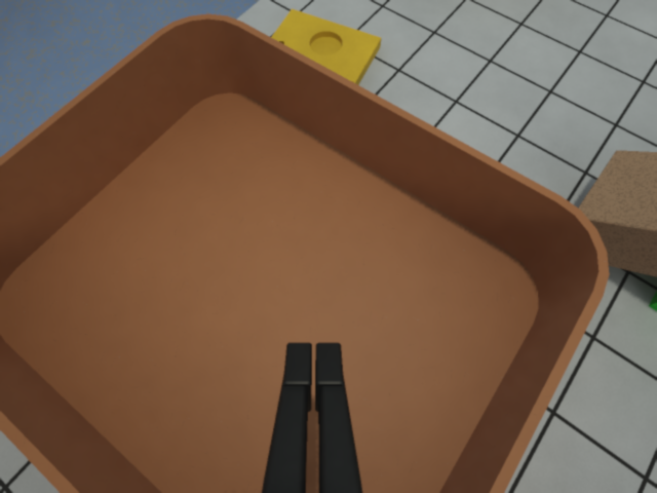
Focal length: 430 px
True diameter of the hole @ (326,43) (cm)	2.4
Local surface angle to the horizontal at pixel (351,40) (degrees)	0
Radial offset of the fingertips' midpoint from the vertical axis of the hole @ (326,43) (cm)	23.3
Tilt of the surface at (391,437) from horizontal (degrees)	0
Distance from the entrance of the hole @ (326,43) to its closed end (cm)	0.5
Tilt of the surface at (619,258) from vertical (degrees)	0
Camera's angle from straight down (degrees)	24
